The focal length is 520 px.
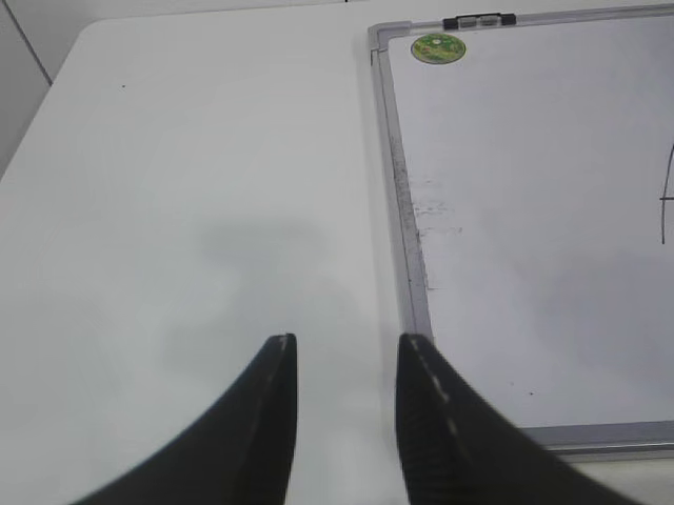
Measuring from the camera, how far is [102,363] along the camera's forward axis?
35.0cm

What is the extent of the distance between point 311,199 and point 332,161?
48 mm

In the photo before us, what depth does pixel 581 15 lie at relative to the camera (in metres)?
0.572

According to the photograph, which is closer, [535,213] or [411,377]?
[411,377]

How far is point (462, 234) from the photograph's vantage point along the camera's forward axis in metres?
0.397

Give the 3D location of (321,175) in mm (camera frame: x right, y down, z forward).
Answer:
(-13, -52, 452)

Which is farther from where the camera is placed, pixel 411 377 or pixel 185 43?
pixel 185 43

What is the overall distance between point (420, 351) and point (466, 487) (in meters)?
0.041

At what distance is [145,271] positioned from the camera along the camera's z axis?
397 millimetres

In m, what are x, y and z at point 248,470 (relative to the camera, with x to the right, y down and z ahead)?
(-0.012, 0.031, 0.068)

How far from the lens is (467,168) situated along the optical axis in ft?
1.447

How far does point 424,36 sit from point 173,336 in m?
0.414

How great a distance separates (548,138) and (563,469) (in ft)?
1.423

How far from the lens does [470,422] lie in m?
0.081

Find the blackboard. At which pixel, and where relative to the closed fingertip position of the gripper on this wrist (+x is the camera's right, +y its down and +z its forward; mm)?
[405, 226], offset (52, -42, 286)

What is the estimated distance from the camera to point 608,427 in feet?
0.987

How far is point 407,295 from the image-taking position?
14.43 inches

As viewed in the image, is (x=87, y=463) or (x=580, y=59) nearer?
(x=87, y=463)
